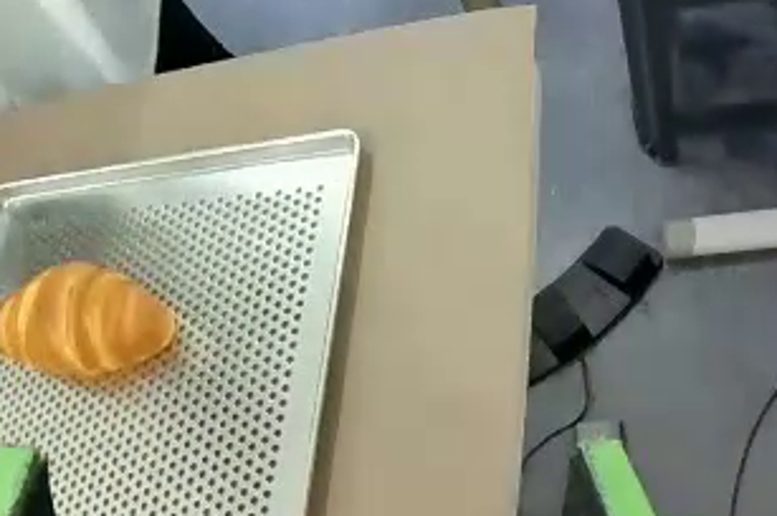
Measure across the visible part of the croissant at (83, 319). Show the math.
Actual span ≈ 6.8 cm
Edge pixels: (62, 376), (103, 270)
Span in pixels = √((103 - 62)² + (376 - 270)²) = 114 px
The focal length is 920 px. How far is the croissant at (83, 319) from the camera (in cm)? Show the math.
Distance = focal length · actual span / span in pixels = 920 · 6.8 / 114 = 54.9 cm
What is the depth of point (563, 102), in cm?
154.2
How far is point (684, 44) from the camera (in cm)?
115.5
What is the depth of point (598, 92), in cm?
151.6
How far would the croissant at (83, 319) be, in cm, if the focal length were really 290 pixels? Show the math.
Distance = focal length · actual span / span in pixels = 290 · 6.8 / 114 = 17.3 cm
